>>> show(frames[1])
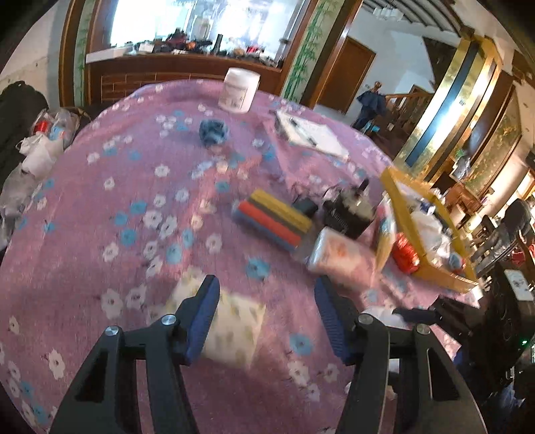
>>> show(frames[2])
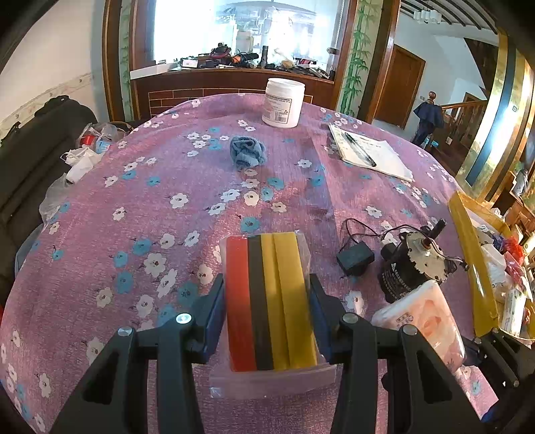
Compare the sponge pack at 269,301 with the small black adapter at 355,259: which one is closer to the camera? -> sponge pack
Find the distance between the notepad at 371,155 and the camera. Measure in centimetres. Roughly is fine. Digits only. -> 39
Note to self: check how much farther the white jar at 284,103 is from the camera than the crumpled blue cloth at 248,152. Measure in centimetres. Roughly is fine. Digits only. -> 11
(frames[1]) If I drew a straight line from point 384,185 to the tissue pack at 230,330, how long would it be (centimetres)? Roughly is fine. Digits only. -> 48
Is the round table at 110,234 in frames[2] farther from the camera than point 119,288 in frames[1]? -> yes
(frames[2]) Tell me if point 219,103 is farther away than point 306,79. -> no
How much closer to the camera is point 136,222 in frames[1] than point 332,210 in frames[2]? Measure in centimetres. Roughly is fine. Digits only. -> 4
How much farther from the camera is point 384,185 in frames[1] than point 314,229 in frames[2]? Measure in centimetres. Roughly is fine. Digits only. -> 23
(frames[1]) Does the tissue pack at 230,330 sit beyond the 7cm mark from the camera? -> yes
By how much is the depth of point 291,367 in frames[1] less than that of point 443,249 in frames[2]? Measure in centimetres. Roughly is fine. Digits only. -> 8
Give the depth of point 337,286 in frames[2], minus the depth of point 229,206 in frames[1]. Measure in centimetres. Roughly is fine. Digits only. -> -7
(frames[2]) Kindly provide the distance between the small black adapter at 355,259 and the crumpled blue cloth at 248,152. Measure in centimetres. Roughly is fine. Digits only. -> 20
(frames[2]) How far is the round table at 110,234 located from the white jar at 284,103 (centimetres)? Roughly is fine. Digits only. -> 40
